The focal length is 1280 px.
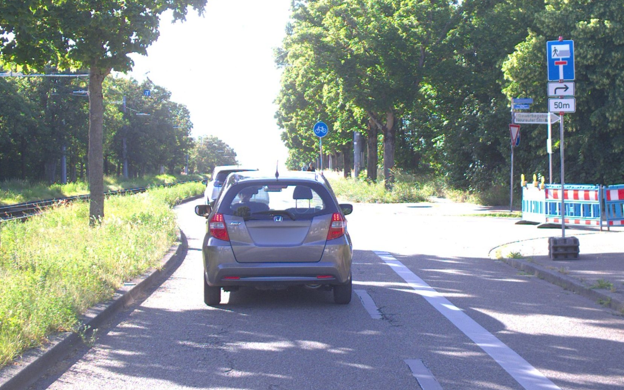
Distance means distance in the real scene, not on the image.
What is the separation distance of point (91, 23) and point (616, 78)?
21716 mm

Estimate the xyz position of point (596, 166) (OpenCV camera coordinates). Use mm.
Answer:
(9472, -943, 42756)

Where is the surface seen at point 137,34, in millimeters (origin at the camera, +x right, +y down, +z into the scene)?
(-3471, -3172, 25486)

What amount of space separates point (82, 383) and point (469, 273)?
11.3 metres

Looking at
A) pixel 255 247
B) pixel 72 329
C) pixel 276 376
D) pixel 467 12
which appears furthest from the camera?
pixel 467 12

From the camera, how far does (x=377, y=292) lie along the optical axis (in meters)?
16.4

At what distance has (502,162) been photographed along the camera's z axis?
5048 centimetres

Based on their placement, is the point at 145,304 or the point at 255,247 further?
the point at 145,304

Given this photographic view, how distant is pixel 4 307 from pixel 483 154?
41800mm

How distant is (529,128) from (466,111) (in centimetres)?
1825

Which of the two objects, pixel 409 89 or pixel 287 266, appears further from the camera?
pixel 409 89

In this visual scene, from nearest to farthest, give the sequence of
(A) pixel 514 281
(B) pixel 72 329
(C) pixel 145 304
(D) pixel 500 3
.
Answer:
(B) pixel 72 329 < (C) pixel 145 304 < (A) pixel 514 281 < (D) pixel 500 3

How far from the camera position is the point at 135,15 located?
2898cm

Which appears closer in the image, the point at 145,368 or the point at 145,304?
the point at 145,368

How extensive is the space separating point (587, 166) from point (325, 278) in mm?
30880

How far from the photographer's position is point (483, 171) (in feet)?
173

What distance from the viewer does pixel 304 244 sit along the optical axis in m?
13.4

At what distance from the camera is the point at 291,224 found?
13.3 meters

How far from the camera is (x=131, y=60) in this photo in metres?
26.4

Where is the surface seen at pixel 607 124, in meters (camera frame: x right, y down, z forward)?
(9.71, -2.30, 42.17)

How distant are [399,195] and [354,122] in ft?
42.3

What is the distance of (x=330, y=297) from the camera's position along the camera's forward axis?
1378 cm

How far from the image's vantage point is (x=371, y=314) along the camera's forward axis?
13.9 metres
